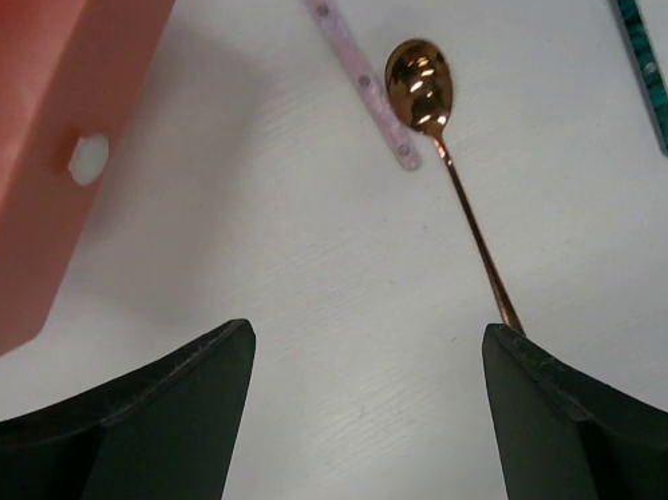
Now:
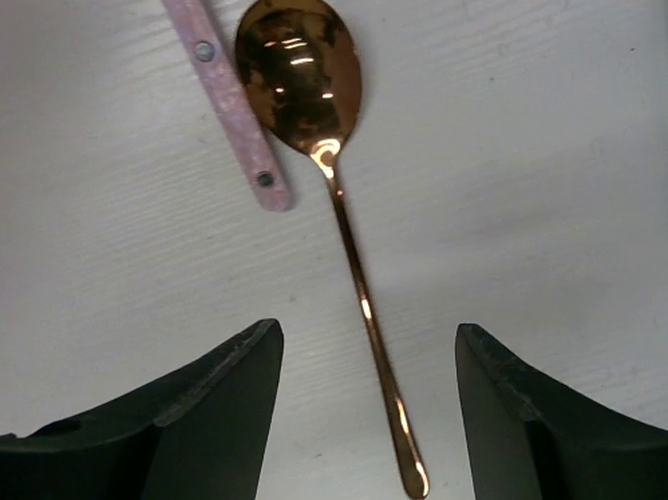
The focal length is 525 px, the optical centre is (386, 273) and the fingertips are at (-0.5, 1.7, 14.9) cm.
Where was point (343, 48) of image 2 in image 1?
[444, 66]
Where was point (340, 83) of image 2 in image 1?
[445, 85]
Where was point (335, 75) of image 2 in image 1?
[442, 81]
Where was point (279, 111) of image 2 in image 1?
[413, 103]
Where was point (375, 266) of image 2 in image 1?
[474, 197]
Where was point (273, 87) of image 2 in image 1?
[410, 90]
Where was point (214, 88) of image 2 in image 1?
[370, 102]
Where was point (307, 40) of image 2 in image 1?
[429, 61]
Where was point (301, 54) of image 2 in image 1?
[426, 68]
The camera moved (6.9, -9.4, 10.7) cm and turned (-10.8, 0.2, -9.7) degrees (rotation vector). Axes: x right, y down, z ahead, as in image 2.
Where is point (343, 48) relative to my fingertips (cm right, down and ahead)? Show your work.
Match in image 1: (444, 66)
Lens distortion: small
Corrected for the turn = (444, 66) rotated by (10.8, -0.2, 9.7) degrees = (494, -44)
Shift in x = 494 − 343 = 151 px
Pixels from centre = 494 − 386 = 108 px
Depth = (focal length × move right − pixels from centre × move ahead) / shift = (525 × 6.9 − 108 × 10.7) / 151 = (3622.5 − 1155.6) / 151 = 2466.9 / 151 = 16.3 cm
Right of the camera = (x − centre x) × depth / focal length = (343 − 386) × 16.3 / 525 = -1.3 cm
Down from the camera = (y − centre y) × depth / focal length = (48 − 273) × 16.3 / 525 = -7.0 cm
From the fingertips = (right, down, depth) − fingertips = (-1.3, -7.0, 16.3) − (-0.5, 1.7, 14.9) = (-0.8, -8.7, 1.4) cm
Between the fingers? no
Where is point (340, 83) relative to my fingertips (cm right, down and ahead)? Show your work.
Match in image 1: (445, 85)
Lens distortion: small
Corrected for the turn = (445, 85) rotated by (10.8, -0.2, 9.7) degrees = (491, -21)
Shift in x = 491 − 340 = 151 px
Pixels from centre = 491 − 386 = 105 px
Depth = (focal length × move right − pixels from centre × move ahead) / shift = (525 × 6.9 − 105 × 10.7) / 151 = (3622.5 − 1123.5) / 151 = 2499 / 151 = 16.5 cm
Right of the camera = (x − centre x) × depth / focal length = (340 − 386) × 16.5 / 525 = -1.4 cm
Down from the camera = (y − centre y) × depth / focal length = (83 − 273) × 16.5 / 525 = -6.0 cm
From the fingertips = (right, down, depth) − fingertips = (-1.4, -6.0, 16.5) − (-0.5, 1.7, 14.9) = (-0.9, -7.7, 1.6) cm
Between the fingers? no
